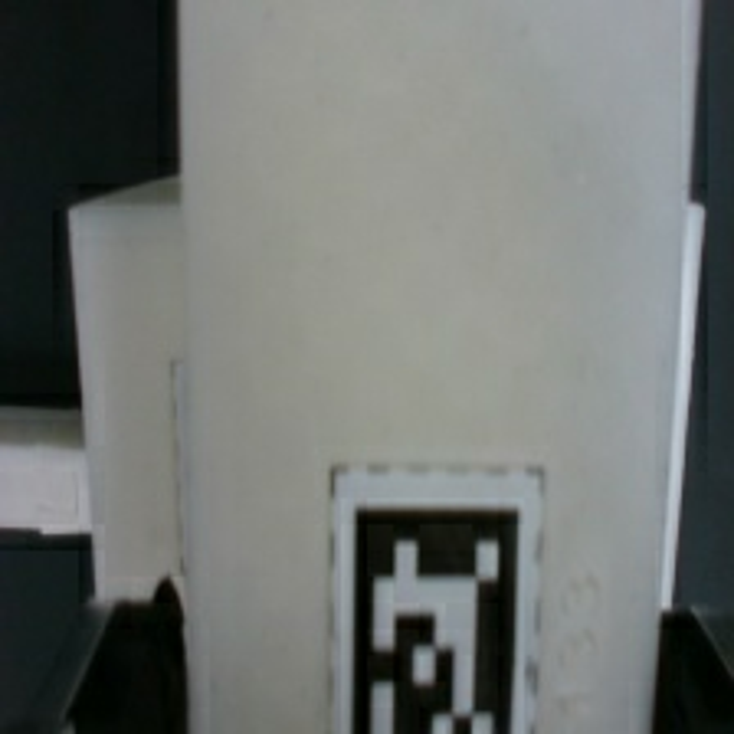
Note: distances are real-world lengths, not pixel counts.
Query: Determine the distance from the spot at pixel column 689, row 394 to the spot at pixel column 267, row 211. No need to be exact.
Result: 247 millimeters
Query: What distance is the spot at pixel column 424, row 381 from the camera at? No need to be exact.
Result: Close to 70 millimeters.
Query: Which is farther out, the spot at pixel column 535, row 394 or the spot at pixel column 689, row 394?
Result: The farther one is the spot at pixel column 689, row 394.
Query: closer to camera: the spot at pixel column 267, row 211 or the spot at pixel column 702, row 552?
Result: The nearer one is the spot at pixel column 267, row 211.
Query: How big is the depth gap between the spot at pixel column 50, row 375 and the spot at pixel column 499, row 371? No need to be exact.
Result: It's 161 millimeters farther away.
